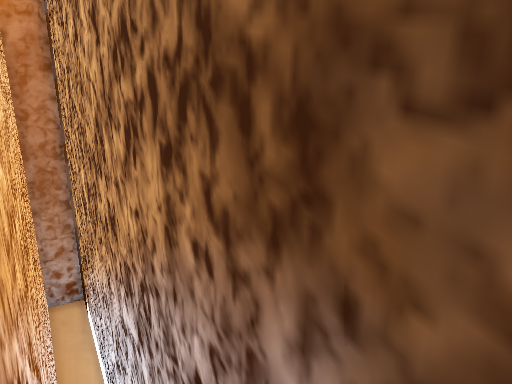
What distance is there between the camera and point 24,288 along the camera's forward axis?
0.583m

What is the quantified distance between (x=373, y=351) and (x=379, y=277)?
0.082 ft

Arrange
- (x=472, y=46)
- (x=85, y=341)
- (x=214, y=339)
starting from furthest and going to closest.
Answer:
1. (x=85, y=341)
2. (x=214, y=339)
3. (x=472, y=46)

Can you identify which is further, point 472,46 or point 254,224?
point 254,224

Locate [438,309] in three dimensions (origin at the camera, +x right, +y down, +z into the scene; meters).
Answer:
(0.045, 0.029, 0.113)

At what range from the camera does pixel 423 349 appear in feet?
0.393

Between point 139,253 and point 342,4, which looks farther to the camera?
point 139,253

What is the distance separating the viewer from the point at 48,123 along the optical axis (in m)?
1.401

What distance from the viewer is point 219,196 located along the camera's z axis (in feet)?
0.790

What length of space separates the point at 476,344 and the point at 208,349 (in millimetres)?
224

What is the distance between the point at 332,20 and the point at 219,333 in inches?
7.87

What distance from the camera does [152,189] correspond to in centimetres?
38.3

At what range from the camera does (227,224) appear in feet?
0.775

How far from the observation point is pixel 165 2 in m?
0.276

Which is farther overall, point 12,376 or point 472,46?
point 12,376

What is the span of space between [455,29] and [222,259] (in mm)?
180

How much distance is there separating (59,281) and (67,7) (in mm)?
1095

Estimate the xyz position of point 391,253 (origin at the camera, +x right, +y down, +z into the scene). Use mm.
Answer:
(37, 17, 126)

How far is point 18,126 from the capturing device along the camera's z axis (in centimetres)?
136.7

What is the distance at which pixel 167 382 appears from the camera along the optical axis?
44.6 centimetres

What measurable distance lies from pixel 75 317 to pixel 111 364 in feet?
2.086

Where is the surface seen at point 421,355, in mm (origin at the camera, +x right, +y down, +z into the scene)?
(44, 43, 121)

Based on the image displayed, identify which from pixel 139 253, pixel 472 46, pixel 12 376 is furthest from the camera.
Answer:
pixel 139 253
